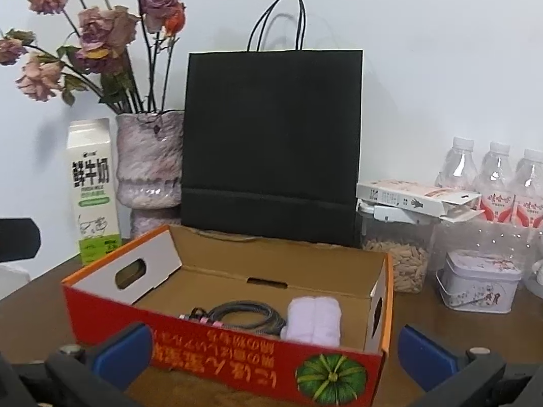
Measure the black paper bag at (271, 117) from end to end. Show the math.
Physical size ≈ 25.5 cm
Edges: (269, 236), (273, 51)
Size in pixels = √((273 − 269)² + (236 − 51)²) = 185 px
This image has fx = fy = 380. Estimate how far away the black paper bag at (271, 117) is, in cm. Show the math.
Depth = focal length × physical size / size in pixels = 380 × 25.5 / 185 = 52.4 cm
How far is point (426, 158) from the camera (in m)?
0.551
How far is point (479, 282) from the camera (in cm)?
45.0
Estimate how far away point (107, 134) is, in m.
0.532
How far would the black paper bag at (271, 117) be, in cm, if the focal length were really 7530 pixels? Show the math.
Depth = focal length × physical size / size in pixels = 7530 × 25.5 / 185 = 1037.9 cm
